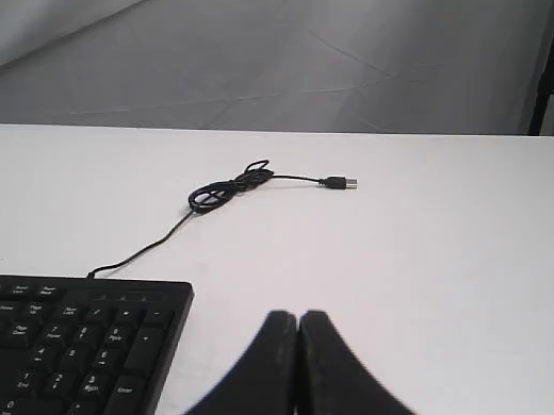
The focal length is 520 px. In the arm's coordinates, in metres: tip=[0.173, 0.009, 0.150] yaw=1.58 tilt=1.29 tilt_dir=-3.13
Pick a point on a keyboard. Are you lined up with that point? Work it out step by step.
Keyboard: at (55, 362)
Spot straight below the gripper: below the image
Error right in the image ≈ -0.135 m
Error up in the image ≈ 0.123 m
Image right, in the arm's axes = (cos(yaw), sin(yaw)) = (cos(1.58), sin(1.58)) = (-0.009, 1.000)
Image up, in the arm's axes = (-sin(yaw), cos(yaw)) = (-1.000, -0.009)
Move = error right × image right + error up × image up = -0.135 × (-0.009, 1.000) + 0.123 × (-1.000, -0.009) = (-0.122, -0.136) m
Target = tip + move = (0.173, 0.009) + (-0.122, -0.136) = (0.051, -0.127) m
Distance to move = √((-0.122)² + (-0.136)²) = 0.183 m
Lined up (within 0.02 m)? 0.183 ≥ 0.02, so no
